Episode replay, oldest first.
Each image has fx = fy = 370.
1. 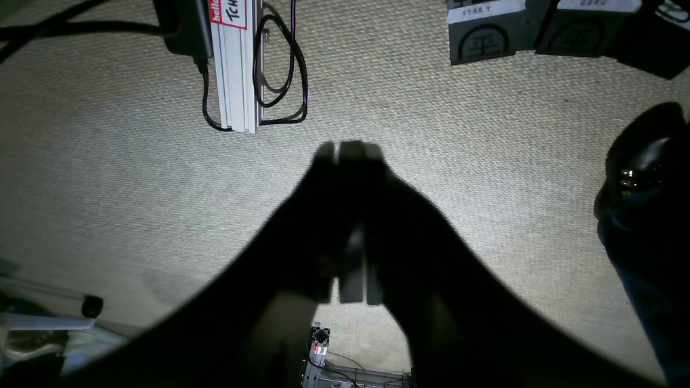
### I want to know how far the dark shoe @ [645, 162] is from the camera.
59.9 centimetres

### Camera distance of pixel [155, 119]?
73.6 centimetres

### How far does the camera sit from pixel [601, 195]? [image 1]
72.9 centimetres

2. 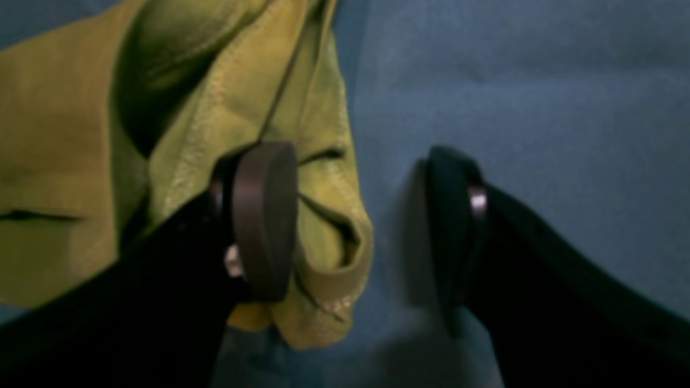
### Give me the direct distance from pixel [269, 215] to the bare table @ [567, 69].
9.0 centimetres

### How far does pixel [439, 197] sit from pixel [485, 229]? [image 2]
2.2 centimetres

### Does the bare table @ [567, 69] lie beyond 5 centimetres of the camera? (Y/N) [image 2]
Y

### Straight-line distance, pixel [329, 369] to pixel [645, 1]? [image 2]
14.9 centimetres

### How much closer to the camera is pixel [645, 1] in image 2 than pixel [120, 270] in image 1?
108.0 centimetres

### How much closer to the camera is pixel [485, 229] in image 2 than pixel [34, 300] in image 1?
133.7 centimetres

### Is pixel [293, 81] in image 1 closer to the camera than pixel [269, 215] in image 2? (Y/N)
N

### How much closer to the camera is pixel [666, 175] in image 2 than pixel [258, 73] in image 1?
50.1 centimetres

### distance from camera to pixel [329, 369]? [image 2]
13.8 centimetres

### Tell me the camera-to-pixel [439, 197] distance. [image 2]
9.7 centimetres

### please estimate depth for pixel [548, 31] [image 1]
48.6 centimetres

